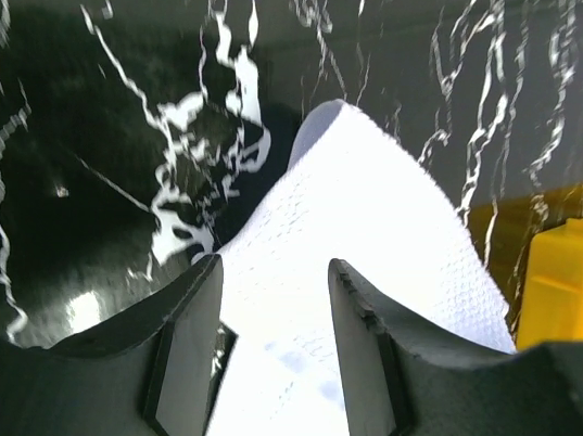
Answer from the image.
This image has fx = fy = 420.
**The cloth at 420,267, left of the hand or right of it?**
right

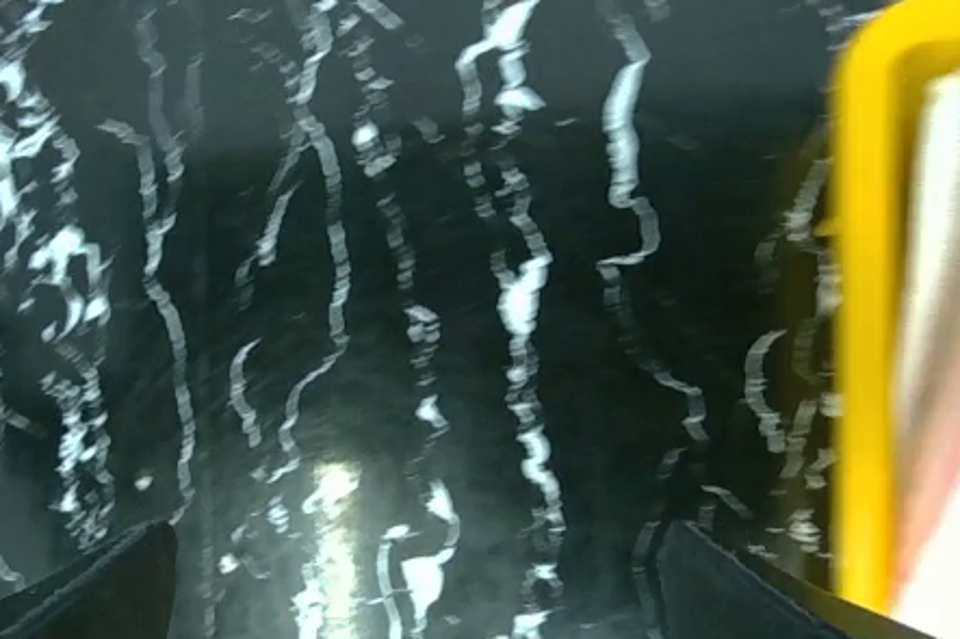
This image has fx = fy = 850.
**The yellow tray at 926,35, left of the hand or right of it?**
right

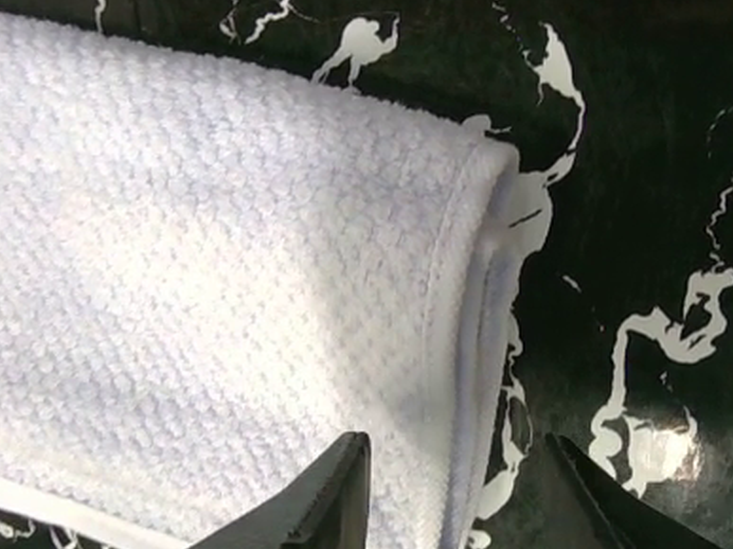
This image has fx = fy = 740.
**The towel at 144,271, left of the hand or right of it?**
left

